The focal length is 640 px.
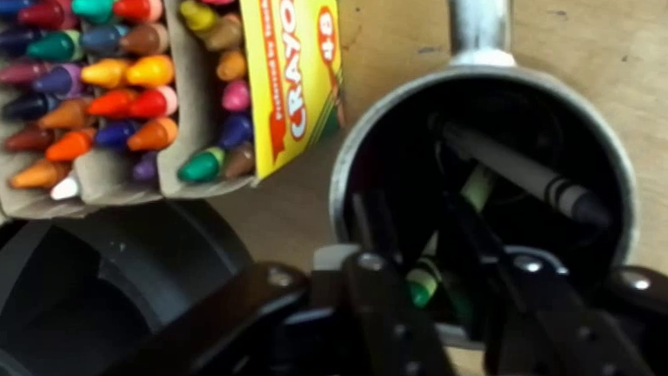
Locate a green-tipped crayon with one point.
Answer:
(423,284)

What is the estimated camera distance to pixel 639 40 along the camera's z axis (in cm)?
21.8

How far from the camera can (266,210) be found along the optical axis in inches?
10.94

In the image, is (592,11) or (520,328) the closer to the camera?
(520,328)

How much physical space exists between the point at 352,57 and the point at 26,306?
0.158 meters

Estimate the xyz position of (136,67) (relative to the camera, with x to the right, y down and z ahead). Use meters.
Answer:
(-0.051, -0.031, 0.159)

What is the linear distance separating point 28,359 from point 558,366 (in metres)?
0.203

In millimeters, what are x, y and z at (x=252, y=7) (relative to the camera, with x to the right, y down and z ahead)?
(-22, -49, 171)

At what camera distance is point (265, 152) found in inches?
7.09

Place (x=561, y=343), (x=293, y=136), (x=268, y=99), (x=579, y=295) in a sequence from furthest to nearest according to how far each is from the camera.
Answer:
(x=293, y=136) > (x=268, y=99) > (x=579, y=295) > (x=561, y=343)

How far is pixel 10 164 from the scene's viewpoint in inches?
6.37

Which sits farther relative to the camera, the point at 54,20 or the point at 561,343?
the point at 54,20

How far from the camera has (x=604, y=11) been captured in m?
0.219

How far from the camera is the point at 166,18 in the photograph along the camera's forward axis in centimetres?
16.7

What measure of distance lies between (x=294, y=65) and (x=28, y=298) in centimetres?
13.9

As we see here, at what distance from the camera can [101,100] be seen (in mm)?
161

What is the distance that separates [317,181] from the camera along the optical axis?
0.876 feet

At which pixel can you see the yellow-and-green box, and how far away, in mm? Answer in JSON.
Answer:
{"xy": [288, 40], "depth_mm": 194}

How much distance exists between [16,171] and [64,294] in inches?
4.44
